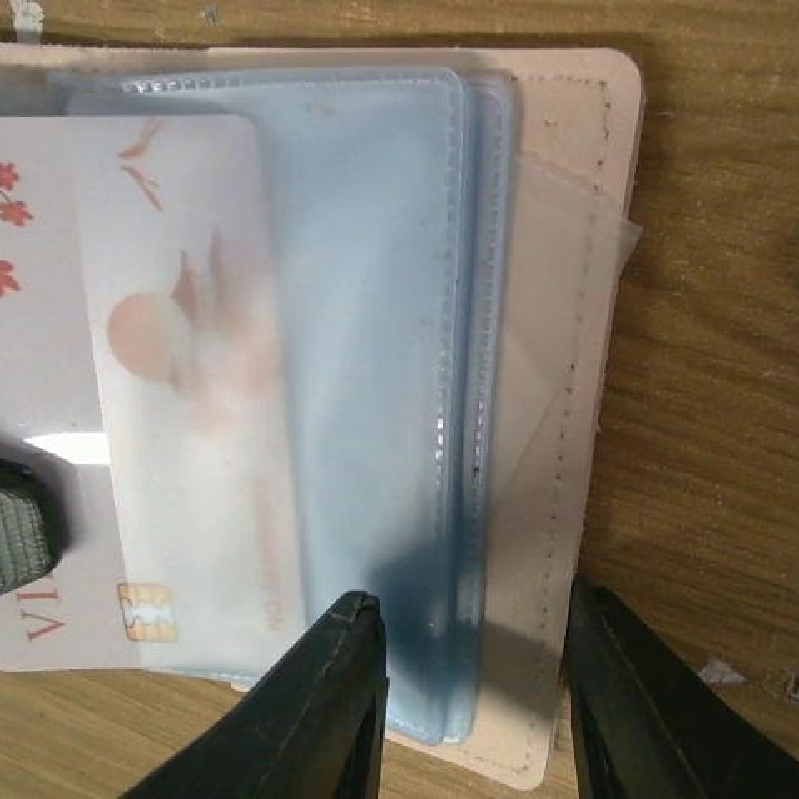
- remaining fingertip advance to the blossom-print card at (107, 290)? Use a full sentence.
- For the fingertips to be even with the blossom-print card at (107, 290), the arm must advance 0.013 m.
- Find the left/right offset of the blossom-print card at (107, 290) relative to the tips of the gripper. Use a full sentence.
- To be in line with the blossom-print card at (107, 290), the fingertips should slide 0.050 m to the left.
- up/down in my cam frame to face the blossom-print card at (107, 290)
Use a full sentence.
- In my own camera frame, to point at the blossom-print card at (107, 290) I have to go up.
